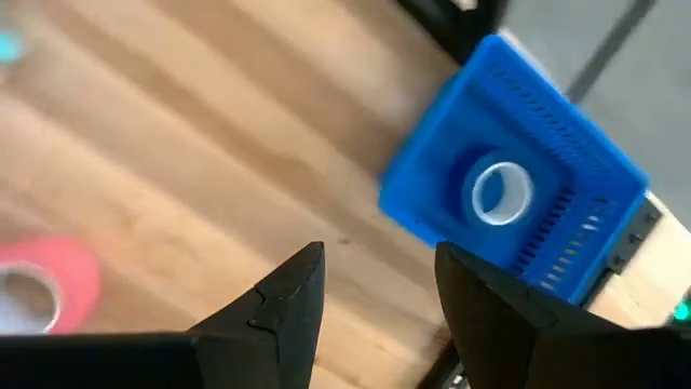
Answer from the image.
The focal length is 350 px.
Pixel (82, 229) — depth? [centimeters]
22cm
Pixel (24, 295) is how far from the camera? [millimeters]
211mm
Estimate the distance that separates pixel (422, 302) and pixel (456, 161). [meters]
0.12m
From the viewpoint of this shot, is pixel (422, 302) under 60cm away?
yes
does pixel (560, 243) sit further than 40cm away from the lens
no
